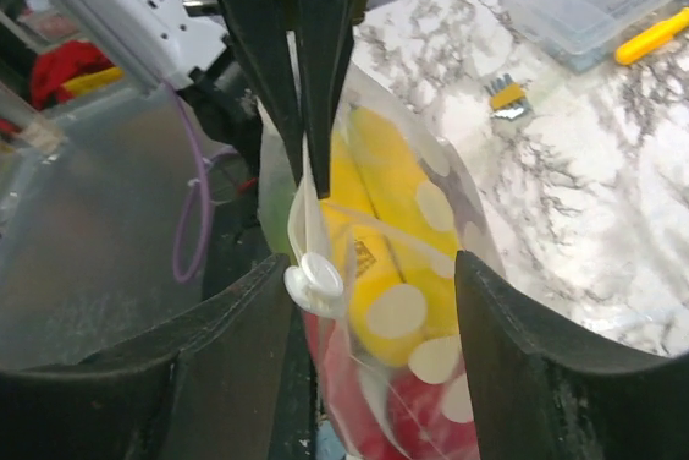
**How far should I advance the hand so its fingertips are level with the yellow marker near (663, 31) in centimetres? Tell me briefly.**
33.2 cm from the fingertips.

